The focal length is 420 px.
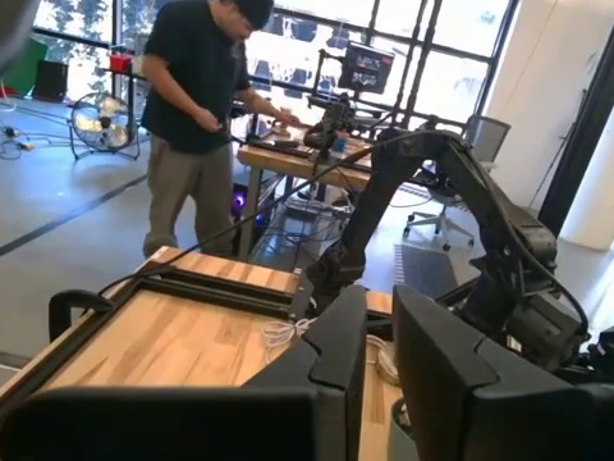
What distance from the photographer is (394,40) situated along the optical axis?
153.92 inches

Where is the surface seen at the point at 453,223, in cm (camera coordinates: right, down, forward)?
(137.8, -6.4, 378.4)

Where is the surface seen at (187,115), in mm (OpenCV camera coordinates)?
(-470, -454, 1694)

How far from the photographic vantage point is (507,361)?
62 millimetres

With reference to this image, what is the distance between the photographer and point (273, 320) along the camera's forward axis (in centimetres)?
82.6

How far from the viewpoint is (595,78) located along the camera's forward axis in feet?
2.017

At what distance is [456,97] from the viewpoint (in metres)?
4.231

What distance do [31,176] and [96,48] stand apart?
186.6 centimetres

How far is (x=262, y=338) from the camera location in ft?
2.539

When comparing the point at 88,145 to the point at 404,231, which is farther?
the point at 88,145

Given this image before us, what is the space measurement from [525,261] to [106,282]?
2.387 meters

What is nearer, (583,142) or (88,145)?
(583,142)

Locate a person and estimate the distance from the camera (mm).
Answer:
[193,115], 1675 mm

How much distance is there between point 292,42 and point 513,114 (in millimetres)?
2354

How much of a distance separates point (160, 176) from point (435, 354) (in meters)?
1.901

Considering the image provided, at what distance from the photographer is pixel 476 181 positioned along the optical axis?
1.631 feet

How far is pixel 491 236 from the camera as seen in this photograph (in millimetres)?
470

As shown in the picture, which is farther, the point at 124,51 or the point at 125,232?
the point at 124,51
